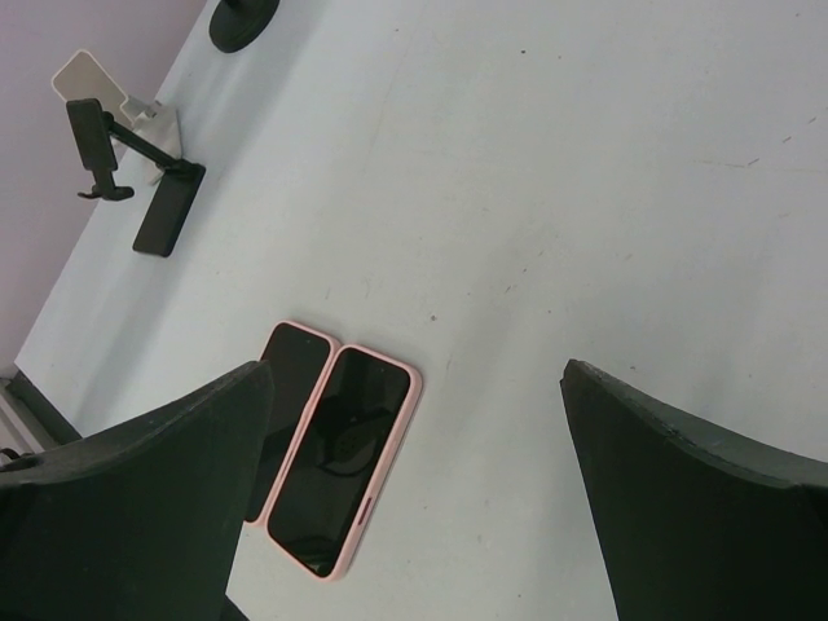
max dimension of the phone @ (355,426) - 15.3 cm
